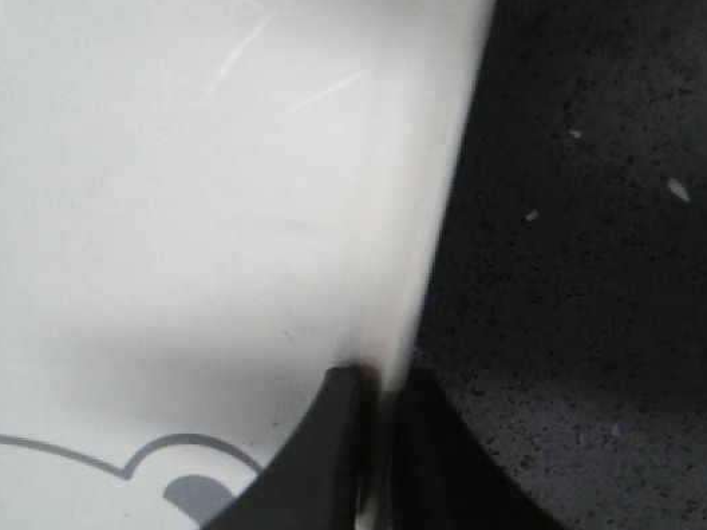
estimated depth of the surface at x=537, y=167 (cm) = 17.4
